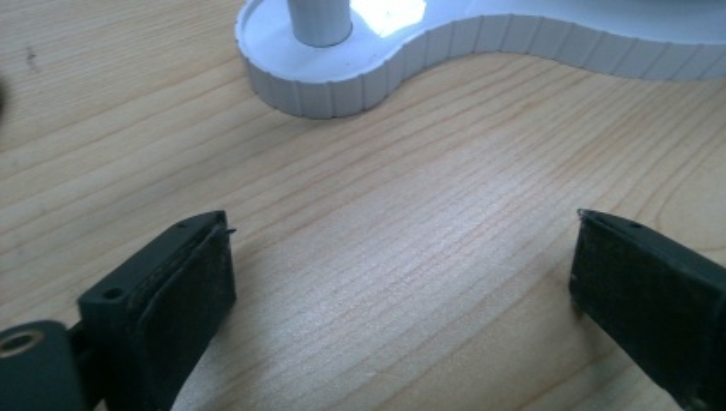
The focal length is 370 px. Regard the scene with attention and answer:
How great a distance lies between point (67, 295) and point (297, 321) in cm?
6.0

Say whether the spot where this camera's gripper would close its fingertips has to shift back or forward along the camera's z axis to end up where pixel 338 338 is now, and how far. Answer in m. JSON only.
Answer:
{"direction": "back", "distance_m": 0.023}

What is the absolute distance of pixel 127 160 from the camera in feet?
0.377

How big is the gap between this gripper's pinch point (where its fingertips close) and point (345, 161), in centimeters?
2.6

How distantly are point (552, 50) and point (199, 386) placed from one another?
152mm

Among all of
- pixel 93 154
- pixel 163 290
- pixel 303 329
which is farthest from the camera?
pixel 93 154

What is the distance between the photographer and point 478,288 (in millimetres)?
97

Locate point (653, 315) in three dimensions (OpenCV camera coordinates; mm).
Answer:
(52, 20, 66)

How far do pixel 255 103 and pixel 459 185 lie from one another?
0.072 meters

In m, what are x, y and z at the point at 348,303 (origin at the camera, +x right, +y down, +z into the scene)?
(-0.004, 0.025, 0.095)

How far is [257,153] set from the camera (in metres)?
0.116

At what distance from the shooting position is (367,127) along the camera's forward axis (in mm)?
121

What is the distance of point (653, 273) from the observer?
0.214 feet

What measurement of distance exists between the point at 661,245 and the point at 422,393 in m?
0.057

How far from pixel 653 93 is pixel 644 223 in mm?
54

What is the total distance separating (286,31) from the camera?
0.123 metres

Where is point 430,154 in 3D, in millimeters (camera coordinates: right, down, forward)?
(21, -16, 116)

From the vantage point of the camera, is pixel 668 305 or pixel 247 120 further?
pixel 247 120

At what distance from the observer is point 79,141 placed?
11.8 cm

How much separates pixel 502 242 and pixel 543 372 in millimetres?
33

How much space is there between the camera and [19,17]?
0.478 ft

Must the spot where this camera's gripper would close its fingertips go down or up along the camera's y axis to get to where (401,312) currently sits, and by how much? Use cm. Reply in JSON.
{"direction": "down", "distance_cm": 1.9}

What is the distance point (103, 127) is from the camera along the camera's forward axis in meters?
0.121

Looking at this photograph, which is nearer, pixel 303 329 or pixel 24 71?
pixel 303 329

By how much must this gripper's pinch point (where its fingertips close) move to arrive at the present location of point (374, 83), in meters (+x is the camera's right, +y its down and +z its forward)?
(-0.006, -0.046, 0.003)

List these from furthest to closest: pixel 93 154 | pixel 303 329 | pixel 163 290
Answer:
pixel 93 154, pixel 303 329, pixel 163 290
